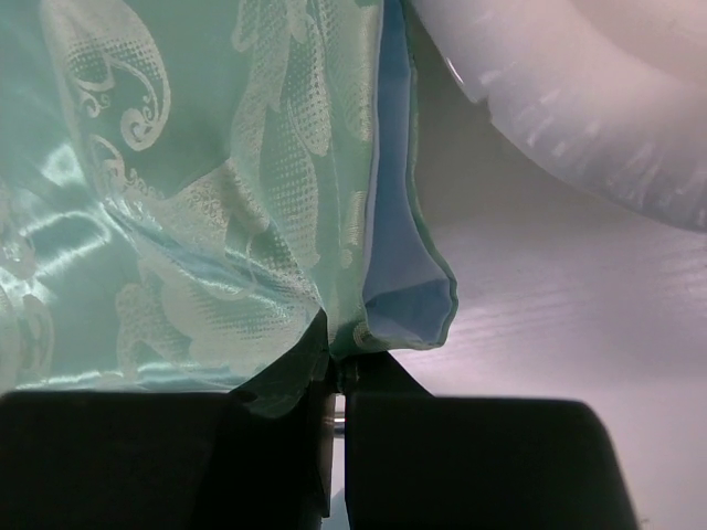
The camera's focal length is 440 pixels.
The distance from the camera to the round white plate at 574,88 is 5 inches.
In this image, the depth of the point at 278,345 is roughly 8 inches.
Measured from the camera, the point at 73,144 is 9 inches away.
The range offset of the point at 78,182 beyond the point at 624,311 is 3 inches.
